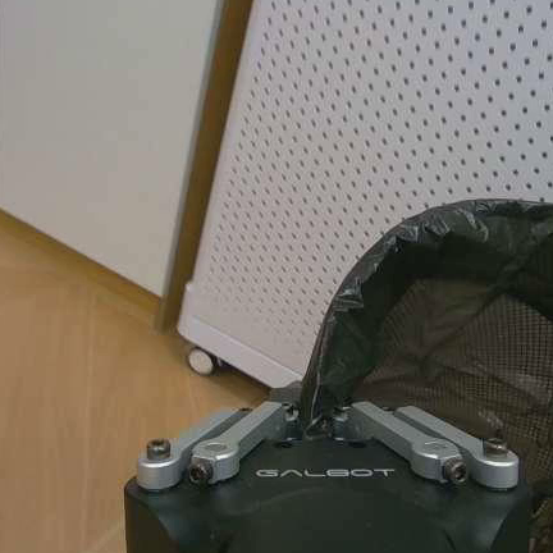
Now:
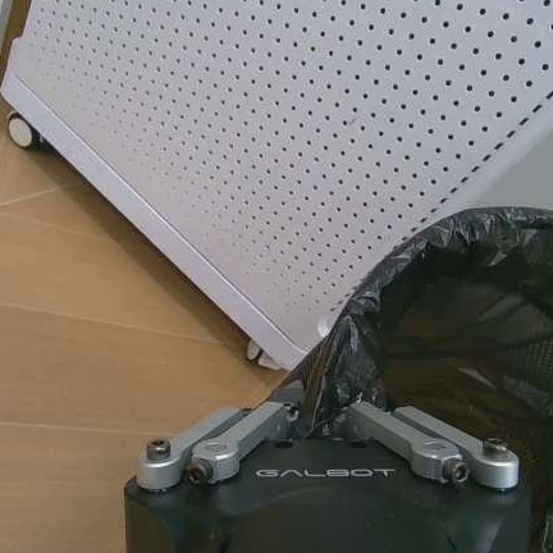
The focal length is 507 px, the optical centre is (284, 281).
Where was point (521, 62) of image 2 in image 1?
out of view
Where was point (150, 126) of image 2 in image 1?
hidden
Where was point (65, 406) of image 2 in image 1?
out of view
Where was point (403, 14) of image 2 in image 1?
out of view
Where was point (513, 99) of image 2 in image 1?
out of view
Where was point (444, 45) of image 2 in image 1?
out of view
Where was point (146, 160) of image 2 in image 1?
hidden
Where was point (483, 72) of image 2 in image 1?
out of view
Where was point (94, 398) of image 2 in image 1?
out of view
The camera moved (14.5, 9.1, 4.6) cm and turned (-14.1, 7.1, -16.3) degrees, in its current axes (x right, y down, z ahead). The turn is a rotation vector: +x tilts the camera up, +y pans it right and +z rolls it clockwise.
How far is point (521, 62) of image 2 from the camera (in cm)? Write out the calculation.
Same point in image 1: out of view, so can't triangulate
Estimated depth ≈ 41.1 cm
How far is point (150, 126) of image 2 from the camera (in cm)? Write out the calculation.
Same point in image 1: hidden, so can't triangulate
Estimated depth ≈ 58.8 cm
